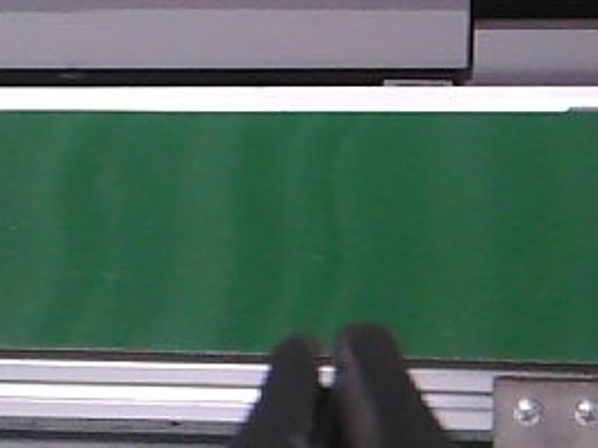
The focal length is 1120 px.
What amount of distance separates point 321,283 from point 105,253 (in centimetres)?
7.0

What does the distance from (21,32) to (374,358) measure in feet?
1.828

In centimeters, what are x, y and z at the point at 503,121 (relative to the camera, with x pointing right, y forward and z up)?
(7.7, 41.8, 3.8)

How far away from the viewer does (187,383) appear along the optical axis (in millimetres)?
312

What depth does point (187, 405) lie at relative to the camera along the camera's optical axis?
315 millimetres

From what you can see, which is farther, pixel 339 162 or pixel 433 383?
pixel 339 162

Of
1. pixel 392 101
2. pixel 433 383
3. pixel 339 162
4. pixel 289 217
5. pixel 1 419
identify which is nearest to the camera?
pixel 433 383

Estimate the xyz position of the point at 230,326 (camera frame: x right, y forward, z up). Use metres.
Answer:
(-0.019, 0.320, -0.029)

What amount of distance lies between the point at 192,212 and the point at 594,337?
0.138 meters

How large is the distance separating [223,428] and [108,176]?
11.6 centimetres

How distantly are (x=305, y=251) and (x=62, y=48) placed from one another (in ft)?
1.078

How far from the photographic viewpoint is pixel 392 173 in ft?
1.278

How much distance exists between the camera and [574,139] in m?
0.404

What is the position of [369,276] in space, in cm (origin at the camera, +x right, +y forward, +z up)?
(2.1, 33.7, -1.5)

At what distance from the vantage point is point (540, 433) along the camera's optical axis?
0.999 feet

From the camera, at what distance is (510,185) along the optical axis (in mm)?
378

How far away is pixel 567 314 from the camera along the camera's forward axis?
0.316 metres

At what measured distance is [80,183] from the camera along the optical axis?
394mm

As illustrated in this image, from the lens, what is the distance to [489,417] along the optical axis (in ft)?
1.005

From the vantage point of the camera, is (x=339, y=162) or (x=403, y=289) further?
(x=339, y=162)

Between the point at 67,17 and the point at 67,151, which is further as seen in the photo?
the point at 67,17

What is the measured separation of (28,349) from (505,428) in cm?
13.2

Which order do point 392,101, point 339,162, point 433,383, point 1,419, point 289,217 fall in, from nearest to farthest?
point 433,383
point 1,419
point 289,217
point 339,162
point 392,101
